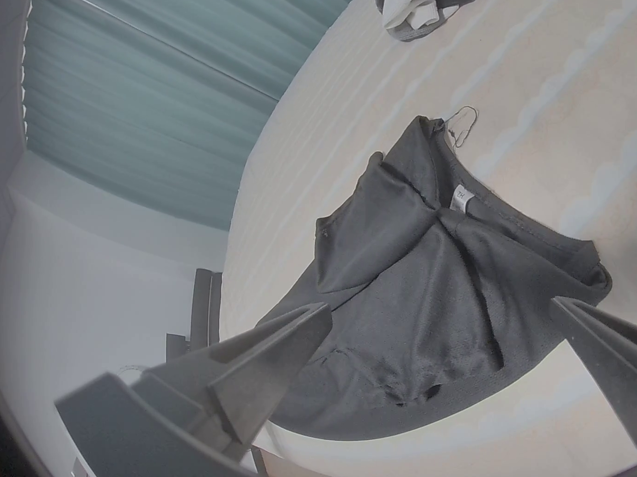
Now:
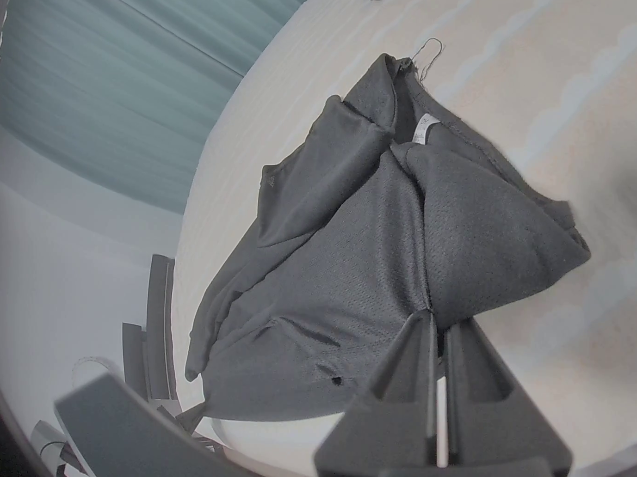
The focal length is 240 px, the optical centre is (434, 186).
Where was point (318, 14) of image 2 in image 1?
[346, 46]
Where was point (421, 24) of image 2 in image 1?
[454, 81]
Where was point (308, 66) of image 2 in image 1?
[344, 108]
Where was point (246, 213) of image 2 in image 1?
[300, 252]
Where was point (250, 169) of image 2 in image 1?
[298, 208]
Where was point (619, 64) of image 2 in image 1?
out of view
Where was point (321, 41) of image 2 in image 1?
[354, 80]
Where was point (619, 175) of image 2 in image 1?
[634, 266]
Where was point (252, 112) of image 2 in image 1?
[292, 145]
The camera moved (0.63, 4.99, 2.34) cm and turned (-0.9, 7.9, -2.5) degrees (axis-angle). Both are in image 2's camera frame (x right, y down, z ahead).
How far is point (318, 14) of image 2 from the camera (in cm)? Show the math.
Match in image 1: (346, 46)
Lens distortion: too large to triangulate
Depth by eye ≈ 50.8 cm
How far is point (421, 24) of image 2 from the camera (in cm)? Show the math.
Match in image 1: (454, 81)
Lens distortion: too large to triangulate
Depth by eye ≈ 21.6 cm
